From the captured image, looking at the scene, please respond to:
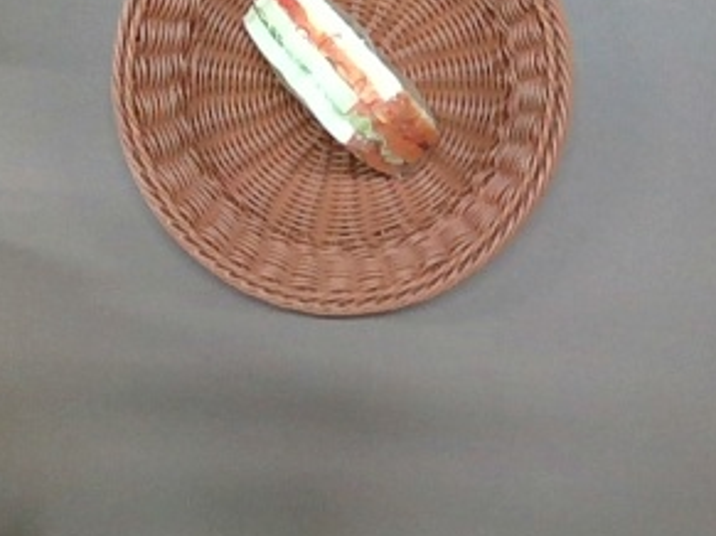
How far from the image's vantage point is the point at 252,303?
696 mm

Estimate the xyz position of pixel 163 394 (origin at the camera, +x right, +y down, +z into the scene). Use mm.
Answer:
(-144, 95, 709)

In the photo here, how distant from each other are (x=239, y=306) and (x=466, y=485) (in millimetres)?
217

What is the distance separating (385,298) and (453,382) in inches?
4.03

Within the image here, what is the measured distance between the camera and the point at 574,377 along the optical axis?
0.696 metres

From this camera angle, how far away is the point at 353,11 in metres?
0.651

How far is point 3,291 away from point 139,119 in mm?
177

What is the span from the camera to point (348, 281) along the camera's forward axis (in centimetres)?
65.4

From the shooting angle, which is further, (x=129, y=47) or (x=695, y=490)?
(x=695, y=490)

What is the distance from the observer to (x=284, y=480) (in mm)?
717

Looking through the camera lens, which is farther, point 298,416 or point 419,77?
point 298,416

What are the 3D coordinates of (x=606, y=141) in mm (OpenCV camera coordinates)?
(174, -88, 669)

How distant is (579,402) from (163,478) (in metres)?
0.318

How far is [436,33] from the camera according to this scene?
2.130 ft

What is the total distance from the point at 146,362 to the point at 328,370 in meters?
0.135

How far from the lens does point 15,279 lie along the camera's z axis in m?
0.699

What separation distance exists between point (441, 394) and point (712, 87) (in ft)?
0.946

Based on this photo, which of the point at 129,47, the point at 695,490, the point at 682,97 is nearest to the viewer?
the point at 129,47

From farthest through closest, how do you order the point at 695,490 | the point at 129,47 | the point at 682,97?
the point at 695,490 > the point at 682,97 > the point at 129,47

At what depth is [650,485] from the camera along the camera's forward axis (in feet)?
2.320

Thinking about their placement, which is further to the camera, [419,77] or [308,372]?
[308,372]

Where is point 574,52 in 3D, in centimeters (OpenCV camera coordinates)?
(14.9, -14.7, 66.1)

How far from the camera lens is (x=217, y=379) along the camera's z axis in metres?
0.706
